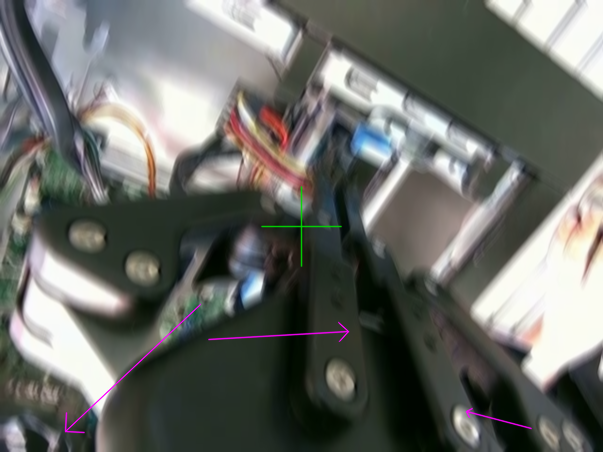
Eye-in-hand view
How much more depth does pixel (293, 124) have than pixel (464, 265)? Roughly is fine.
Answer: about 5 cm
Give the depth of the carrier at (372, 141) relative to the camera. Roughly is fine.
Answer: about 15 cm
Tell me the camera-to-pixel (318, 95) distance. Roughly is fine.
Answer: about 20 cm
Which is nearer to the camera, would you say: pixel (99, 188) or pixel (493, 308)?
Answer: pixel (99, 188)
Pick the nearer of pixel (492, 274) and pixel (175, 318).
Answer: pixel (492, 274)
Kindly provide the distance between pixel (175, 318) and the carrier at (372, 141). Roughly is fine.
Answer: about 27 cm
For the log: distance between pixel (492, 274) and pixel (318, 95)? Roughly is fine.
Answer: about 12 cm
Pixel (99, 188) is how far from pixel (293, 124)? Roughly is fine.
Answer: about 12 cm
